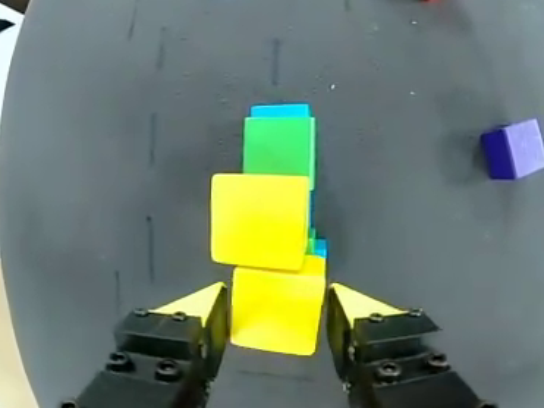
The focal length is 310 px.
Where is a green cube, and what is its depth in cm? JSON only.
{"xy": [277, 143], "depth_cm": 12.6}
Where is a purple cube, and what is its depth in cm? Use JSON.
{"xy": [515, 153], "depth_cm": 13.5}
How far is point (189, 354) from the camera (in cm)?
6.2
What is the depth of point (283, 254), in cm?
9.6
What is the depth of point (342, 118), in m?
0.180
